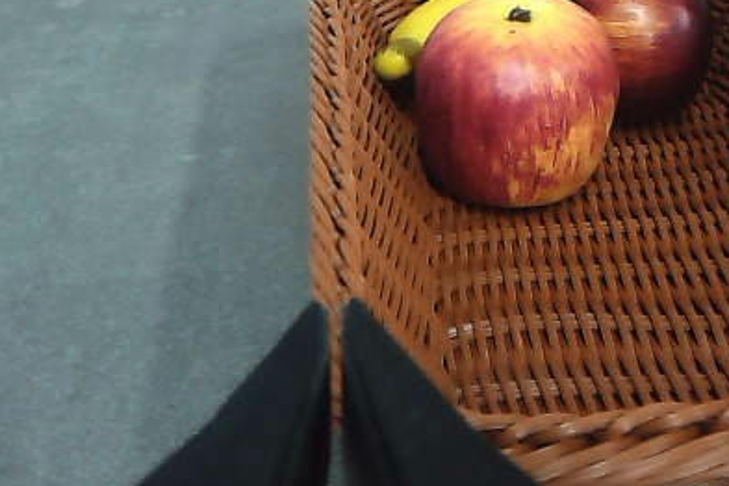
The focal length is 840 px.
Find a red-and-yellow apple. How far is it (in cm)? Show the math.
Location: (514, 76)
Edges: (414, 100), (616, 100)
Span in the image = 616 - 414 = 202 px
Physical span: about 6.7 cm
Distance from the camera = focal length * physical span / span in the image = 840 * 6.7 / 202 = 27.9 cm
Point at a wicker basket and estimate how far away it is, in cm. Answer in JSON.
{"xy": [690, 327], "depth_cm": 25.5}
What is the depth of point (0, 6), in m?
0.533
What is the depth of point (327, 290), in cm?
20.9
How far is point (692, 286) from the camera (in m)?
0.268
